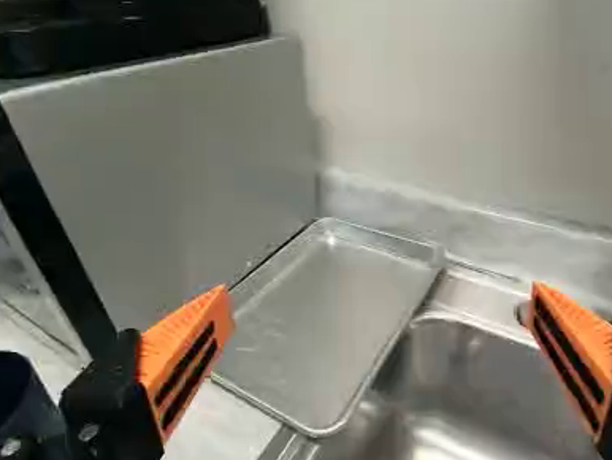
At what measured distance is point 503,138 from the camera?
473 millimetres

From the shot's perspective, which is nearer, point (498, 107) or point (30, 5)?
point (30, 5)

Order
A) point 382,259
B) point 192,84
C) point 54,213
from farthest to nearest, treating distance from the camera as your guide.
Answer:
1. point 382,259
2. point 192,84
3. point 54,213

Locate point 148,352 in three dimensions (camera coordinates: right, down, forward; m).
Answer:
(-0.052, 0.042, 0.144)

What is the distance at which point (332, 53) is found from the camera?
1.850 ft

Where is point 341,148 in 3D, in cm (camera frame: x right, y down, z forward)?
(6.2, -13.9, 64.4)

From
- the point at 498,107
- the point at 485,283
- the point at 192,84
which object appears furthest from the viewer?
the point at 485,283

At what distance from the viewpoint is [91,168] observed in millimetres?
356

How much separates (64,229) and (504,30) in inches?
19.64

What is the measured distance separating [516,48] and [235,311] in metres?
0.493

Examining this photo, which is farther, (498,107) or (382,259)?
(382,259)

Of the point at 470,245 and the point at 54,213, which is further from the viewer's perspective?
the point at 470,245

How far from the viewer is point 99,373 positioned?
0.127 metres

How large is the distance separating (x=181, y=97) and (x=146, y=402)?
33.8 centimetres

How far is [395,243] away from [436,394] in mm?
229

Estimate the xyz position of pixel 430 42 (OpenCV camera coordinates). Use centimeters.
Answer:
(16.3, -24.9, 46.8)

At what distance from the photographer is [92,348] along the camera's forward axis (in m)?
0.409

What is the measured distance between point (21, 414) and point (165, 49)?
327mm

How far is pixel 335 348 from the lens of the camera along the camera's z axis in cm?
46.6

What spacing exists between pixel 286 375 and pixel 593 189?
1.473ft

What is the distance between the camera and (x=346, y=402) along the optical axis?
0.399 metres

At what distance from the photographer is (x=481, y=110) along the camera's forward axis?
471 mm

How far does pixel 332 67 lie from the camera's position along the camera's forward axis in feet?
1.891
